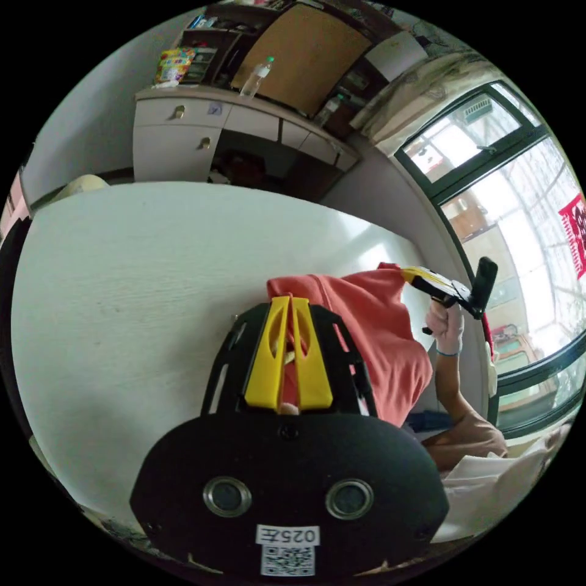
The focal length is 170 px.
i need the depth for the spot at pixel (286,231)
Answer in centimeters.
It's 23.9 centimeters away.
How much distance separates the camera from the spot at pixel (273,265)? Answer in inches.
Looks like 8.2 inches.
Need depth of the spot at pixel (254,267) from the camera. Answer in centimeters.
Depth: 19.3 centimeters.
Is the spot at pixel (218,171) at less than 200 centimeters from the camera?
Yep
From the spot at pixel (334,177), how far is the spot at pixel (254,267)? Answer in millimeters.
roughly 1310 millimeters
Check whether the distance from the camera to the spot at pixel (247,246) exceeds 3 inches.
Yep
